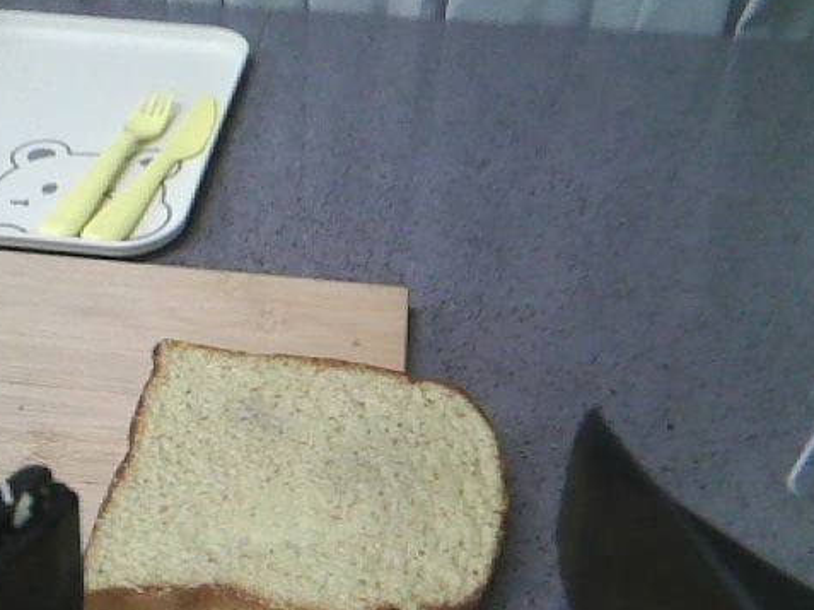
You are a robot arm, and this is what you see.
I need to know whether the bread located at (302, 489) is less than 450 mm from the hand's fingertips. Yes
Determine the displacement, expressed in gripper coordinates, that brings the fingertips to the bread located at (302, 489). 2 mm to the left, 106 mm down, 165 mm forward
